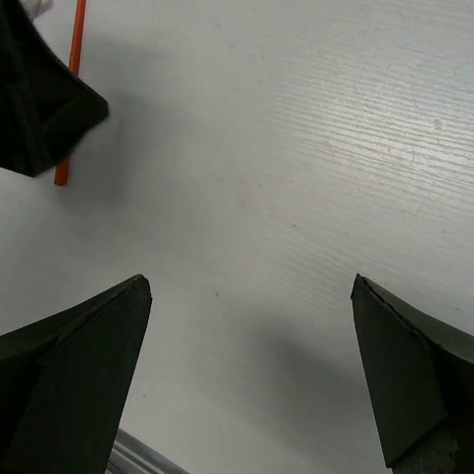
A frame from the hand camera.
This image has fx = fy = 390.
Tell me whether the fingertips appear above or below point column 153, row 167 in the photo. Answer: In the photo, the fingertips are below point column 153, row 167.
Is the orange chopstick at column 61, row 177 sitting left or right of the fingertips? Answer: The answer is left.
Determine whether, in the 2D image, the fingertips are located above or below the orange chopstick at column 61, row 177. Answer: In the 2D image, the fingertips are below the orange chopstick at column 61, row 177.
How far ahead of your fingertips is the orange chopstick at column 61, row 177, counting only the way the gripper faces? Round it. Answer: Close to 15 cm.
